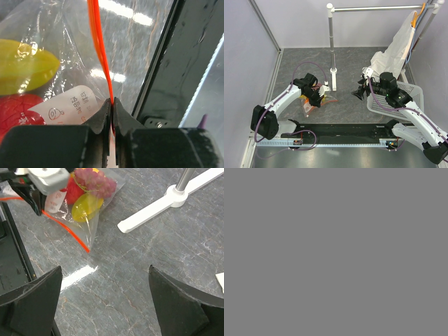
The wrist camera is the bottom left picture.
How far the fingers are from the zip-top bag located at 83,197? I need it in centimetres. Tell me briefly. About 31.7 cm.
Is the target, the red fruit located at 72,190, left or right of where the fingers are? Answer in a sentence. I'm going with left.
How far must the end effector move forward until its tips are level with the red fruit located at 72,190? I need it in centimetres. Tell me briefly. The red fruit located at 72,190: 30.0 cm.
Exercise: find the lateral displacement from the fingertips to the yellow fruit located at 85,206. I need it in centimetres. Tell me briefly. About 5.3 cm left, I think.
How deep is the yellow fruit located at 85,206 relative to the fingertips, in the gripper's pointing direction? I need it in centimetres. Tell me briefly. 27.3 cm forward.
